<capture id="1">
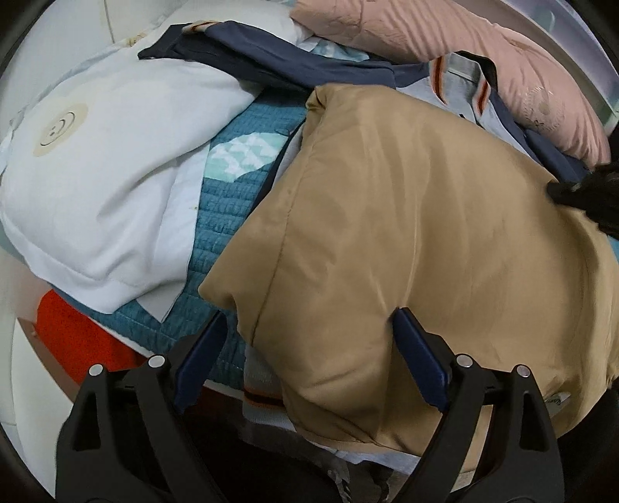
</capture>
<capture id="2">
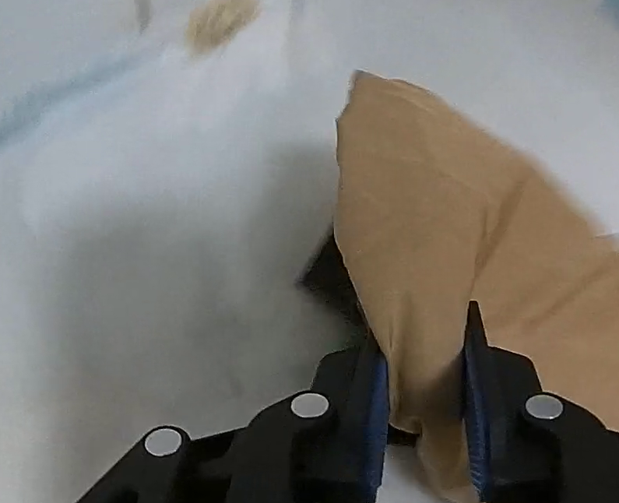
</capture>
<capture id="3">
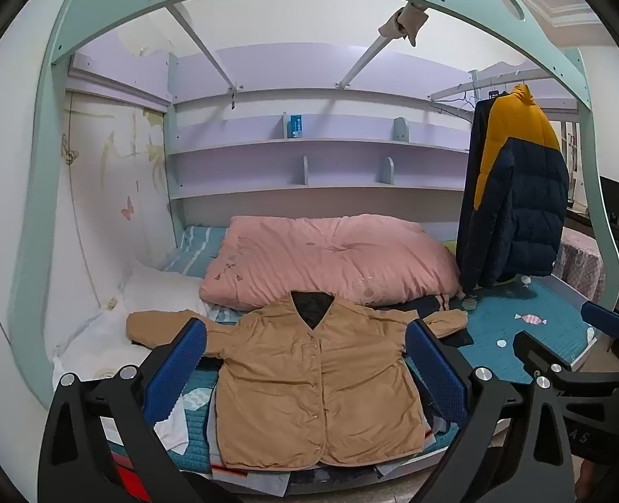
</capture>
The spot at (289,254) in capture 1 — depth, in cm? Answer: 9.9 cm.
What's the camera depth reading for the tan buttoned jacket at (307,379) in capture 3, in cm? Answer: 54.7 cm.
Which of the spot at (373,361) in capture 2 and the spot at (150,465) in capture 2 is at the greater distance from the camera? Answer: The spot at (373,361) in capture 2.
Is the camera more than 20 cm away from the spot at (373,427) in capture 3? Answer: Yes.
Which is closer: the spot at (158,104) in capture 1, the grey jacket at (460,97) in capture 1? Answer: The spot at (158,104) in capture 1.
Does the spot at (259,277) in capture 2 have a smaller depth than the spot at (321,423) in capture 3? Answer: Yes.
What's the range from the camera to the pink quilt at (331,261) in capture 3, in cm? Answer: 87.5 cm.
